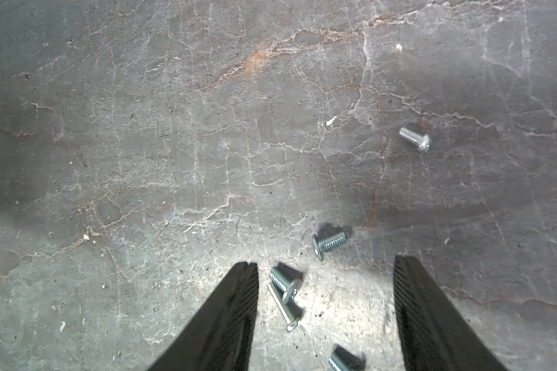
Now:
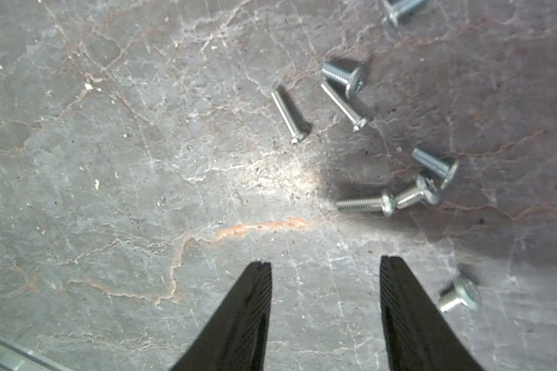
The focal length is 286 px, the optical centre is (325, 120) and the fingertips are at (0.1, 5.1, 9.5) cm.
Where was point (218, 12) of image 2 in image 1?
[203, 208]
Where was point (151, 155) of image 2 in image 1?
[120, 309]
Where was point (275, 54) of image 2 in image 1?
[238, 249]
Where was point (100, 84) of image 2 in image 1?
[96, 237]
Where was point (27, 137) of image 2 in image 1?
[14, 266]
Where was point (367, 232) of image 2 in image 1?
out of view
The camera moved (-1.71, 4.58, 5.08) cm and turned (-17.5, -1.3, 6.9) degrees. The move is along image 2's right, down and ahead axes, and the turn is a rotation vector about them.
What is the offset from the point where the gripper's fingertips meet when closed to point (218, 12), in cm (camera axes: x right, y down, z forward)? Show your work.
Match in image 1: (203, 208)
Lens distortion: small, but non-square pixels can throw off triangulation
Estimated depth ≈ 12.2 cm
Right of the camera ≈ -4.5 cm
Down from the camera ≈ -4.3 cm
Offset = (right, down, depth) − fingertips = (-4.5, -4.3, 12.2) − (0.1, 5.1, 9.5) = (-4.6, -9.4, 2.7) cm
Between the fingers? no
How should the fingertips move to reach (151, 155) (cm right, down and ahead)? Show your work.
Match in image 1: (120, 309)
Lens distortion: small, but non-square pixels can throw off triangulation
Estimated depth ≈ 15.0 cm
Right of the camera = (x − centre x) × depth ÷ focal length = (151 − 325) × 15.0 ÷ 286 = -9.1 cm
Down from the camera = (y − centre y) × depth ÷ focal length = (155 − 120) × 15.0 ÷ 286 = 1.8 cm
Offset = (right, down, depth) − fingertips = (-9.1, 1.8, 15.0) − (0.1, 5.1, 9.5) = (-9.2, -3.3, 5.5) cm
Between the fingers? no
